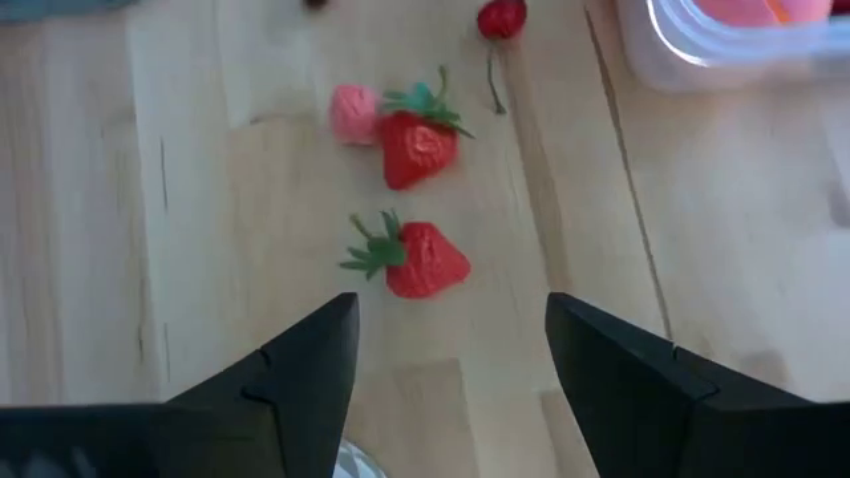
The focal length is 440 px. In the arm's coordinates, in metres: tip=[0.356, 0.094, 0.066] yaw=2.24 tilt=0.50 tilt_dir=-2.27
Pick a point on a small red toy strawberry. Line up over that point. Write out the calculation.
Small red toy strawberry: at (426, 264)
Going straight down, the gripper lands at: (468, 305)
Gap right in the picture ≈ -0.015 m
Gap up in the picture ≈ 0.015 m
Picture right, in the arm's axes = (cos(yaw), sin(yaw)) = (cos(2.24), sin(2.24)) = (-0.620, 0.784)
Picture up, in the arm's axes = (-sin(yaw), cos(yaw)) = (-0.784, -0.620)
Move = gap right · picture right + gap up · picture up = -0.015 · (-0.620, 0.784) + 0.015 · (-0.784, -0.620) = (-0.002, -0.021) m
Target = tip + move = (0.356, 0.094) + (-0.002, -0.021) = (0.354, 0.073) m
Distance to move = √((-0.002)² + (-0.021)²) = 0.021 m
Lined up before moving (within 0.02 m)? 0.021 ≥ 0.02, so no
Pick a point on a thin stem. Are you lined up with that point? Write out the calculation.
Thin stem: at (492, 53)
Going straight down, the gripper lands at: (468, 305)
Gap right in the picture ≈ 0.012 m
Gap up in the picture ≈ 0.113 m
Picture right, in the arm's axes = (cos(yaw), sin(yaw)) = (cos(2.24), sin(2.24)) = (-0.620, 0.784)
Picture up, in the arm's axes = (-sin(yaw), cos(yaw)) = (-0.784, -0.620)
Move = gap right · picture right + gap up · picture up = 0.012 · (-0.620, 0.784) + 0.113 · (-0.784, -0.620) = (-0.096, -0.061) m
Target = tip + move = (0.356, 0.094) + (-0.096, -0.061) = (0.260, 0.033) m
Distance to move = √((-0.096)² + (-0.061)²) = 0.114 m
Lined up (within 0.02 m)? 0.114 ≥ 0.02, so no
